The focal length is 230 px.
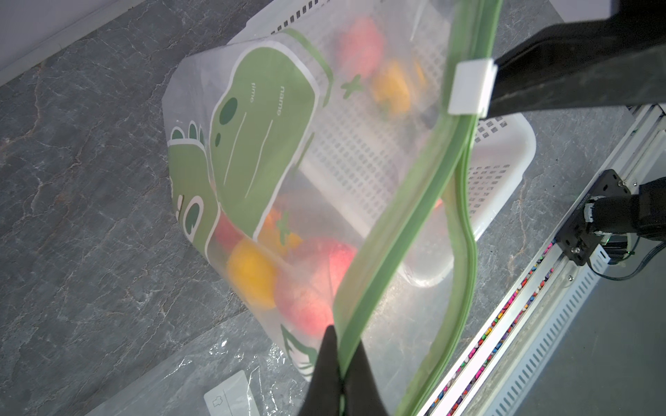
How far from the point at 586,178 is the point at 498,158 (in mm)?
291

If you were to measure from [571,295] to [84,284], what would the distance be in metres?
0.772

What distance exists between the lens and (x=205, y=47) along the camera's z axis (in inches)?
13.91

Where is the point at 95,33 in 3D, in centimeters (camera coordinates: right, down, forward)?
(-33.8, -22.6, 32.9)

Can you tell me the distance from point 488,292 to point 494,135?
0.799ft

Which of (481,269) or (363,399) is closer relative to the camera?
(363,399)

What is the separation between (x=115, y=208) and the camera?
12.33 inches

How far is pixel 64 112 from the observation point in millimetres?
313

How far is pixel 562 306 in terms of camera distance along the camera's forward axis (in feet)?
1.400

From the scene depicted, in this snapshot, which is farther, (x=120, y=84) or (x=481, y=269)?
(x=481, y=269)

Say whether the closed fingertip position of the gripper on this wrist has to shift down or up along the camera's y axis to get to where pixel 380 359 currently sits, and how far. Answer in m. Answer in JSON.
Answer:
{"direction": "down", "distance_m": 0.173}

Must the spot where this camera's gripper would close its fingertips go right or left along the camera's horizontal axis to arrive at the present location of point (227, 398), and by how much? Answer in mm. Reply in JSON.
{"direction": "left", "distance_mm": 148}

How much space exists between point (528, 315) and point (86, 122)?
2.444 feet

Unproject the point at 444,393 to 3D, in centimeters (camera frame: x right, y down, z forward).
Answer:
(17.5, 28.5, 37.6)

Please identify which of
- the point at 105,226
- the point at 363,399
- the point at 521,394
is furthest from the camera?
the point at 521,394

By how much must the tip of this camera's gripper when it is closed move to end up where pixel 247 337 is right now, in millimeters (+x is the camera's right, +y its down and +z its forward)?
(-124, 124, 232)

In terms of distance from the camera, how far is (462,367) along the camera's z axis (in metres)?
0.385

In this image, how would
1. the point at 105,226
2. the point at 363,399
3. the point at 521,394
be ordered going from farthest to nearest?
the point at 521,394, the point at 105,226, the point at 363,399

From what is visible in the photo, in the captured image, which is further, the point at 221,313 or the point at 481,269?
the point at 481,269

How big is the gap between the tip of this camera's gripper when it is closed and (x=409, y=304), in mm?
315

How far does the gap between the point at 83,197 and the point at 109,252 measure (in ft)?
0.251

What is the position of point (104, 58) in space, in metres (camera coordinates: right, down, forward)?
(-0.324, -0.192, 0.328)

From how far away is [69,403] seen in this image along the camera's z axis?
0.939ft

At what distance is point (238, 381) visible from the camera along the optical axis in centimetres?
32.0

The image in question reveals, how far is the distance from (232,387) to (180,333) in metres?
0.099

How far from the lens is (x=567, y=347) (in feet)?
1.377

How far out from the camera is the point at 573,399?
0.411 metres
